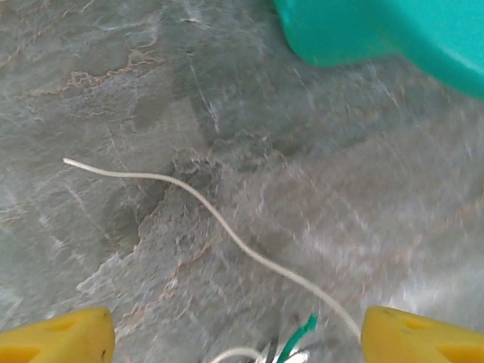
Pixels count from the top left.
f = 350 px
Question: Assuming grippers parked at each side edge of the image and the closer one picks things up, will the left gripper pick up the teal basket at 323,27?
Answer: no

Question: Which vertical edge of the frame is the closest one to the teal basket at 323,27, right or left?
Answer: right

